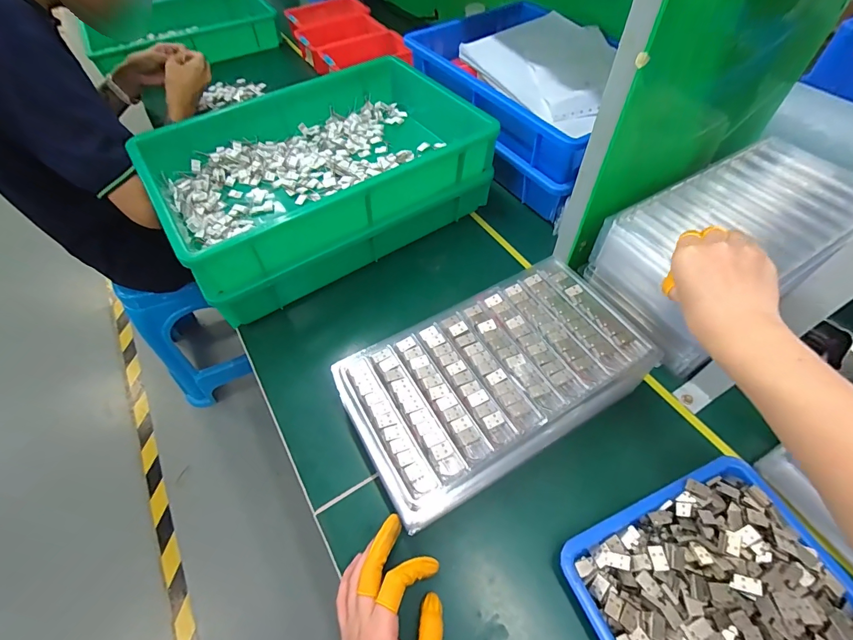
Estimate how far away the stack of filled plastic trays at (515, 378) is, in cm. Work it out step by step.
Opposite edges: (368, 458), (633, 325)
Real size ≈ 32.4 cm
Size in the image = √((633 - 368)² + (458 - 325)²) = 297 px
Focal length ≈ 400 px
Distance from the camera = focal length × real size / size in the image = 400 × 32.4 / 297 = 43.6 cm
